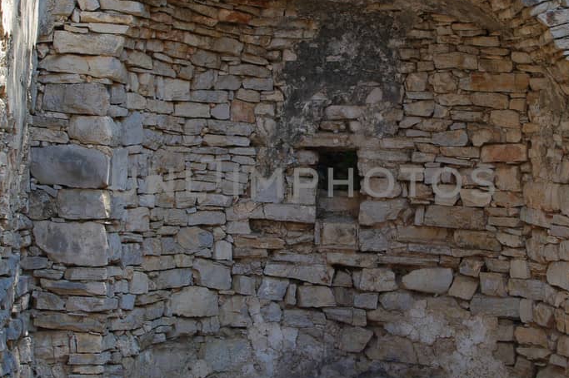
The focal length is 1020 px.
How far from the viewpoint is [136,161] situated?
21.2ft

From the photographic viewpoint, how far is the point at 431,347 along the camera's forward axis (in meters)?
7.27

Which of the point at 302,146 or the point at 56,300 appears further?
the point at 302,146

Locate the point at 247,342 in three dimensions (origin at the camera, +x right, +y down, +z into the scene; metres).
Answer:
(-0.26, 1.08, 7.21)

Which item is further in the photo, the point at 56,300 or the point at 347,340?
the point at 347,340

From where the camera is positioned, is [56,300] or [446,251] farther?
[446,251]

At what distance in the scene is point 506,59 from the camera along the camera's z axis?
7.04 metres

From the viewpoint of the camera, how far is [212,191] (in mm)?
7091

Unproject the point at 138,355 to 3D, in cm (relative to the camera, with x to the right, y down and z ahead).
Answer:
(-93, 106, 653)

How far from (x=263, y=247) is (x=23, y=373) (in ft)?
6.64

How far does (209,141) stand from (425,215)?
1617mm

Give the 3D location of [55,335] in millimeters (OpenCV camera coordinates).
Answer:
(-1363, 875, 6105)

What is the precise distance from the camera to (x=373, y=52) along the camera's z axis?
7270mm

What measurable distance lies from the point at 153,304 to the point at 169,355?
39 centimetres

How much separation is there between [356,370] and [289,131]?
1770mm

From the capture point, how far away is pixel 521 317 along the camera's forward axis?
23.1 feet

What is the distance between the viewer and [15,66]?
554 centimetres

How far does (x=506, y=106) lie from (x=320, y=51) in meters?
1.37

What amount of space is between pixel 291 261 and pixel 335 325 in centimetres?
57

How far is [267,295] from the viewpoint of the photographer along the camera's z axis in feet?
23.7

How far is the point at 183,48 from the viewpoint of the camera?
676 centimetres
